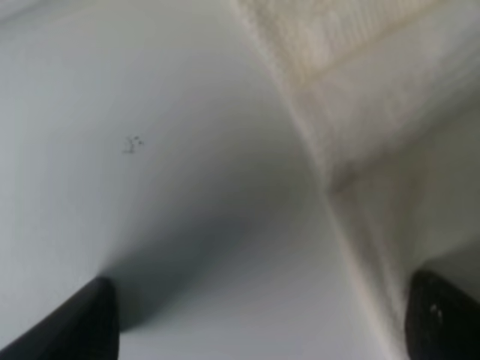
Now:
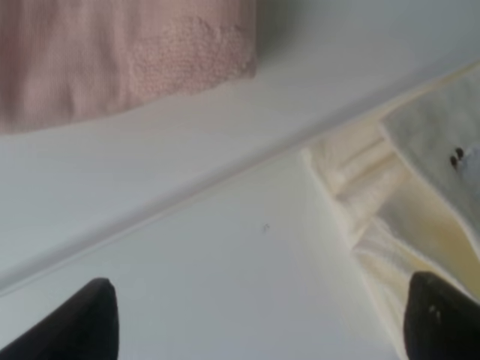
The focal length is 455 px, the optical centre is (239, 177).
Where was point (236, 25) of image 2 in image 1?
out of view
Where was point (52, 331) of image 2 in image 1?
on the gripper
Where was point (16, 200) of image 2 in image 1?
out of view
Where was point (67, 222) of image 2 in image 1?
out of view
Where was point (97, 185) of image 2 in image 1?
out of view
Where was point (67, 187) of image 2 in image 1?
out of view
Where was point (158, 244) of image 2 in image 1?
out of view
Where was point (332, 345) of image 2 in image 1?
out of view
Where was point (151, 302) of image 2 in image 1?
out of view
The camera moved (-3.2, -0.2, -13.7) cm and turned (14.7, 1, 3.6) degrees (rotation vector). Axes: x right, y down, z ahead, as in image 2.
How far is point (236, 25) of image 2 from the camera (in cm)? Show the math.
Match in image 1: out of view, so can't triangulate
Estimated depth ~ 17.8 cm
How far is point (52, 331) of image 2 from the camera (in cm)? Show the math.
Match in image 1: it moves with the camera, so can't triangulate
Estimated depth ~ 8.2 cm
